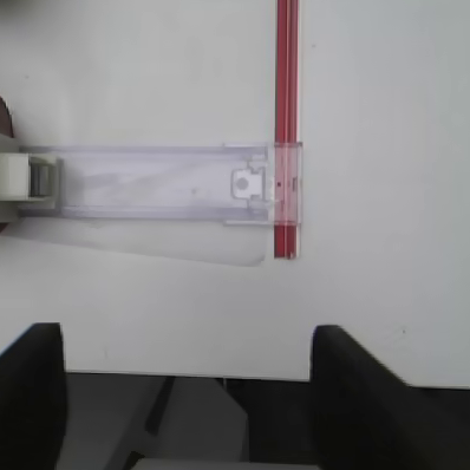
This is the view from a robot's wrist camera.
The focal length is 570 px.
Say whether the arm needs to shift left or right to align with the red strip at (288, 134).
Answer: Right.
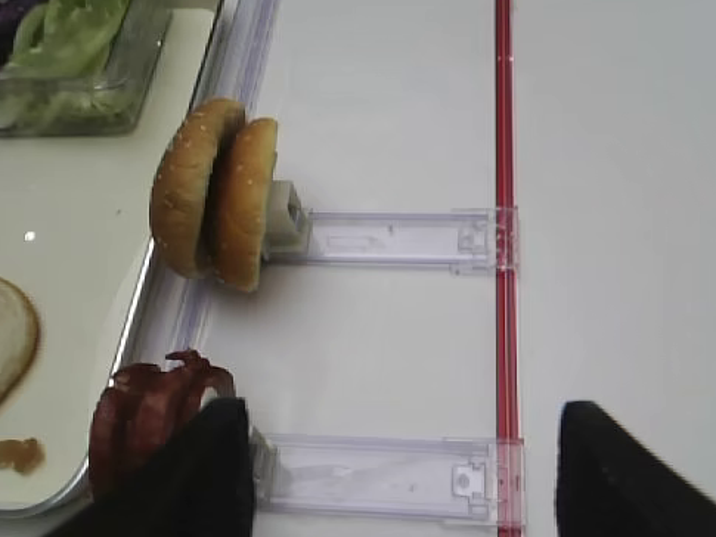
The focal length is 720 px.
Say whether the arm needs to shift left or right to align with the red strip at (508, 410).
Answer: Right.
